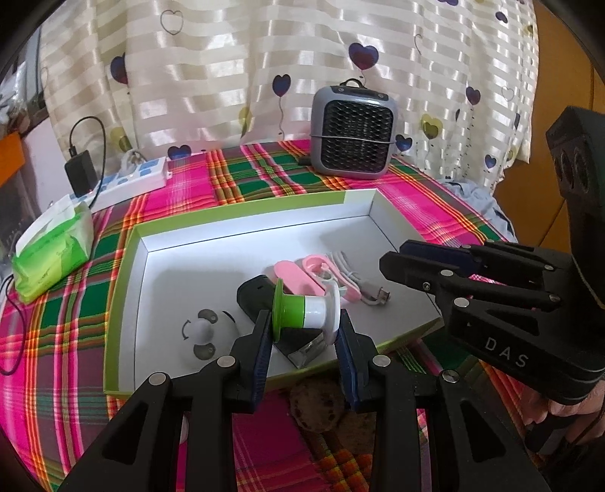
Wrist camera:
Input: Camera-to-green-and-white spool at <304, 309> range?
Output: Estimated at 10.8 centimeters.
Input: Tell me the distance from the viewpoint to the grey heater at <354, 133>.
Output: 27.0 centimeters from the camera.
Input: What's the z-distance of point <316, 188> from the camera?
Output: Approximately 29.4 centimeters.
Input: For my depth test, please say which of point <377, 98> and point <131, 136> is the farther object.
Output: Point <131, 136> is deeper.
Input: What distance separates the grey heater at <354, 133> from the power strip at <129, 182>?
Output: It's about 32.6 centimeters.
Input: Which one is more distant from the lens: point <183, 134> or the power strip at <129, 182>?
Output: That would be point <183, 134>.
Input: How far apart, point to point, are point <155, 329> and the green-and-white spool at <304, 309>?
Output: Approximately 11.8 centimeters.
